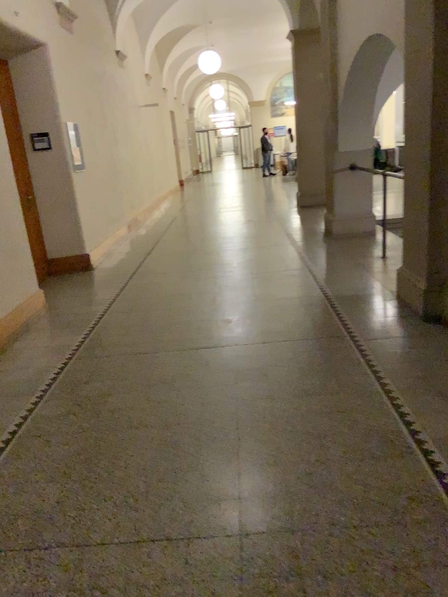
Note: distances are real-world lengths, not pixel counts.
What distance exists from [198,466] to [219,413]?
0.47m

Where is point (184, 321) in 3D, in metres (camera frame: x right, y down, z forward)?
(-0.32, 0.25, 4.15)

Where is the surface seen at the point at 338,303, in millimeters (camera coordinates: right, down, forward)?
(983, 96, 4211)

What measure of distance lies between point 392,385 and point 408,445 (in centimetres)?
59

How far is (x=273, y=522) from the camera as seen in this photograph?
74.9 inches

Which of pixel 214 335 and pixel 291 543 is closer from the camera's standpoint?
pixel 291 543

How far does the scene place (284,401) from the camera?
276 cm

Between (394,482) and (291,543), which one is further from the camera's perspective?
(394,482)

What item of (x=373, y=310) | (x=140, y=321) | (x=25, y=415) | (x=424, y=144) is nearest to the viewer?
(x=25, y=415)

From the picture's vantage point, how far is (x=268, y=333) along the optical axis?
12.3ft

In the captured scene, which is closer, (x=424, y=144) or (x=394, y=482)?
(x=394, y=482)

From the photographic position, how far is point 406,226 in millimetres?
3859

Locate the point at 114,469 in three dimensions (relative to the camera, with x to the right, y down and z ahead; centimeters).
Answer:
(-51, 83, 232)

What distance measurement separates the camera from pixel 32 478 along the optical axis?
7.59 ft

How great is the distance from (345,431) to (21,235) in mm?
3358

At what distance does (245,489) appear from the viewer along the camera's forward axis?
82.5 inches

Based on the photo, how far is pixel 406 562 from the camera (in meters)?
1.66

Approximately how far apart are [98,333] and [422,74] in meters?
3.12

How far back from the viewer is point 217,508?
2.00 metres

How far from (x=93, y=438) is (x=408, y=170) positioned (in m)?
2.91

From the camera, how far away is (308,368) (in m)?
3.12

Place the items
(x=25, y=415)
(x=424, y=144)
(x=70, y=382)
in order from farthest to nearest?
(x=424, y=144) > (x=70, y=382) > (x=25, y=415)

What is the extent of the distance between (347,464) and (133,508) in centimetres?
95
